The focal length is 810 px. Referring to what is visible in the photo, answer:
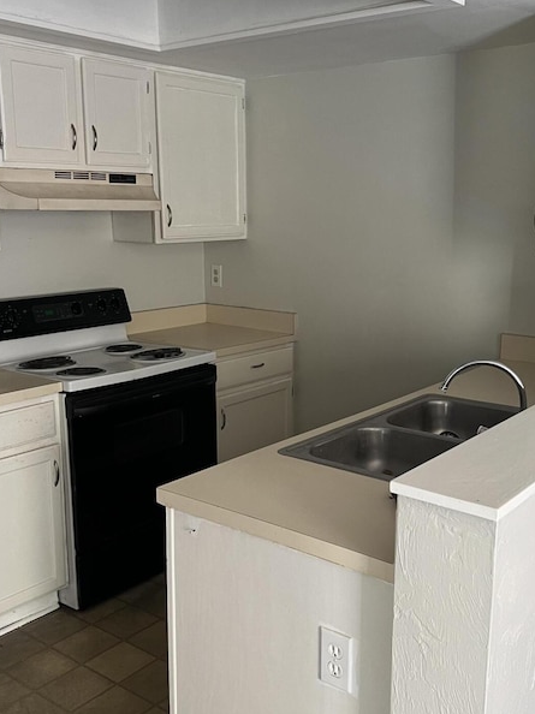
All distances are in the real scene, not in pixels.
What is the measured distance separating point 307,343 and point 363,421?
157 cm

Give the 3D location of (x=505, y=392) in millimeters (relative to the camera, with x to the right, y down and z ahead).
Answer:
(819, 122, 2749)

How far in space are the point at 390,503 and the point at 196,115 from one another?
252 centimetres

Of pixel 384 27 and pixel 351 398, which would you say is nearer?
pixel 384 27

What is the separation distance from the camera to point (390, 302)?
358 centimetres

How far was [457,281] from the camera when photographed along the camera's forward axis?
132 inches

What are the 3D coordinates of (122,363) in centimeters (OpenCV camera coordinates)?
(-59, 3, 329)

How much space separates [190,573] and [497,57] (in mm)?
2361

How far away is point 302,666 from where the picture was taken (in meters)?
1.61

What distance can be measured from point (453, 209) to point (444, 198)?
0.06 metres

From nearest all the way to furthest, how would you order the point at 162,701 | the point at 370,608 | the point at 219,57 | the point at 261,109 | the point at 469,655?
the point at 469,655 < the point at 370,608 < the point at 162,701 < the point at 219,57 < the point at 261,109

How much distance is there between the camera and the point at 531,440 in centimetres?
147

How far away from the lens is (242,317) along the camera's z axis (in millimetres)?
4156

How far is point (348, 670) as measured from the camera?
60.0 inches

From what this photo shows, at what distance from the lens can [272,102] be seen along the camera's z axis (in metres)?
3.85

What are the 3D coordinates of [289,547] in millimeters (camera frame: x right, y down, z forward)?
(43, 372, 1575)

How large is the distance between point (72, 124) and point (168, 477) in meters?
1.45

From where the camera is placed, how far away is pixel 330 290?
378 centimetres

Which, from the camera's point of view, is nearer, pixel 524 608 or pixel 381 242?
pixel 524 608

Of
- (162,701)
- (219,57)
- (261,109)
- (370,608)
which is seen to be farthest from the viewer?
(261,109)

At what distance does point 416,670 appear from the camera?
1299 mm

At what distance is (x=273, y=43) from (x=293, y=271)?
3.84ft

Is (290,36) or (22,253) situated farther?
(22,253)
